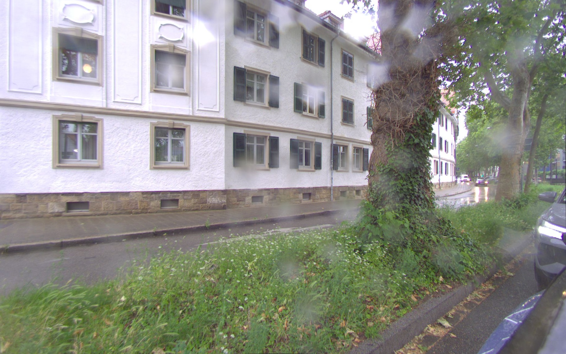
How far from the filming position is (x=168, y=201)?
1196 centimetres

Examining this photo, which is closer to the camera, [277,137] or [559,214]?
[559,214]

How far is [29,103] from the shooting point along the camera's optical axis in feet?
32.7

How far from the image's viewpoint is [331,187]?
1761 cm

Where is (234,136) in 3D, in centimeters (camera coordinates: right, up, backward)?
(-203, 164, -1339)

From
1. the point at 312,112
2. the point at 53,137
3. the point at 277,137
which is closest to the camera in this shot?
the point at 53,137

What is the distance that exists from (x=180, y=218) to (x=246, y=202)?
3939 millimetres

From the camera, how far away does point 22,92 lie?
9.98m

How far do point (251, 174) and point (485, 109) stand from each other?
15290 mm

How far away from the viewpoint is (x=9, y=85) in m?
9.83

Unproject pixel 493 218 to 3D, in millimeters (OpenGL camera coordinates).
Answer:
(4930, -990, -6718)

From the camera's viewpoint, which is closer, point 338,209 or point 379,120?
point 379,120

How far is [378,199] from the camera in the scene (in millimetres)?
4815

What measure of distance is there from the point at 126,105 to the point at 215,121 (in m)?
3.44

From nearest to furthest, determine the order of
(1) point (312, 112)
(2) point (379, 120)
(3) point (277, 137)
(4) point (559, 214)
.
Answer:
(4) point (559, 214) → (2) point (379, 120) → (3) point (277, 137) → (1) point (312, 112)

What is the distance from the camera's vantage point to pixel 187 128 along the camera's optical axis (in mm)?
12174

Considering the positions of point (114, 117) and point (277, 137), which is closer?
point (114, 117)

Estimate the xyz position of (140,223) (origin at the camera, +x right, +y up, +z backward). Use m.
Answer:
(-4.42, -1.52, -9.30)

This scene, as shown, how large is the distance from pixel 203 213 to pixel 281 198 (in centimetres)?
466

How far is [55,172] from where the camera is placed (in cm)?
1036

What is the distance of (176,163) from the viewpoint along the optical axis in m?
12.2

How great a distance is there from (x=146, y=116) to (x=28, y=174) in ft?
14.1

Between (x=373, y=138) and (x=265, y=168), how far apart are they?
953cm
